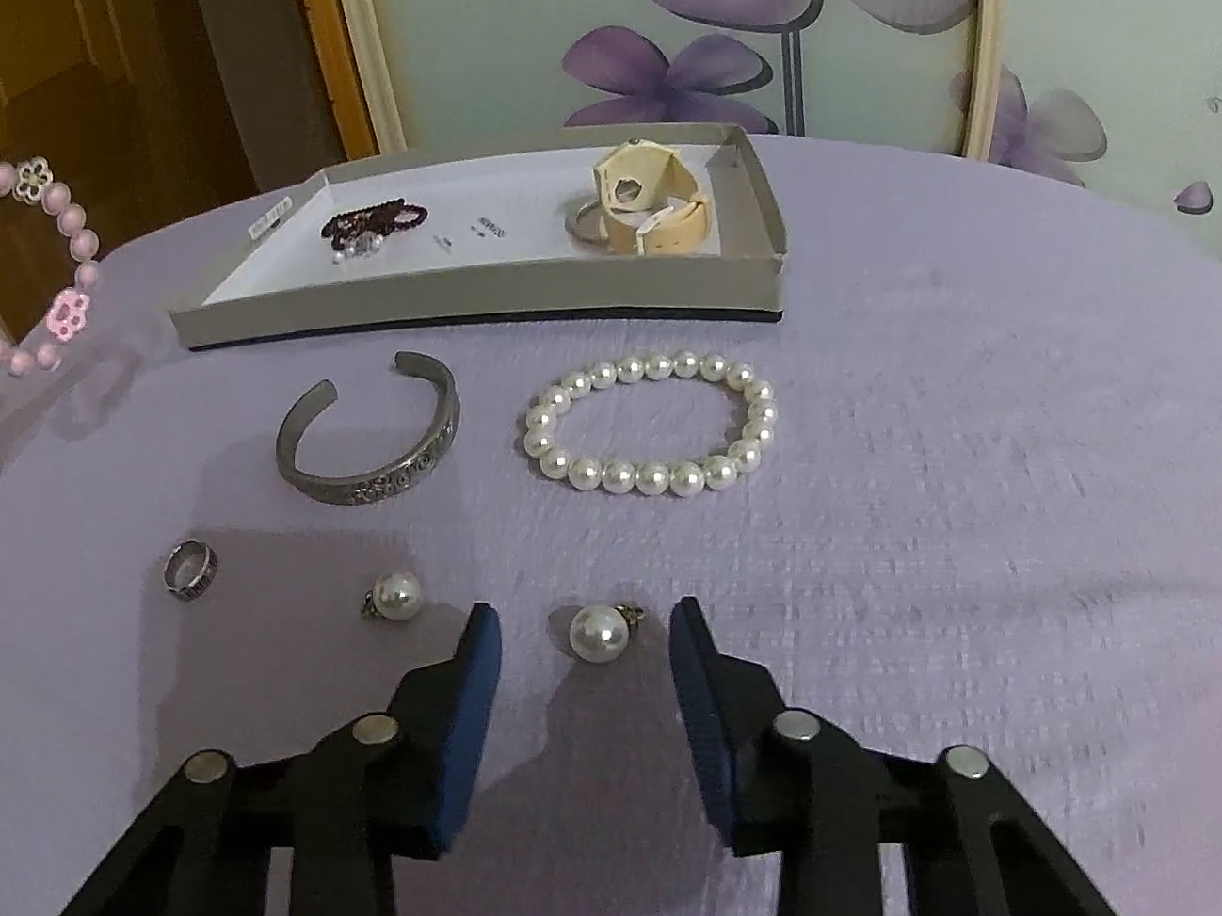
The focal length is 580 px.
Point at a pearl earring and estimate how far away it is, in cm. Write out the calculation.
Pixel: (600, 631)
Edges: (583, 660), (615, 606)
Span in the image = √((615 − 583)² + (660 − 606)²) = 63 px
Actual span ≈ 1.4 cm
Distance = focal length × actual span ÷ span in the image = 580 × 1.4 ÷ 63 = 12.9 cm
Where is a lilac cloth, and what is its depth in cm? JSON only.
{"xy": [1039, 520], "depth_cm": 13.6}
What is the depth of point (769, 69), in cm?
57.6
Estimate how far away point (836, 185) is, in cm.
29.9
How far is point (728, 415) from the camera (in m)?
0.178
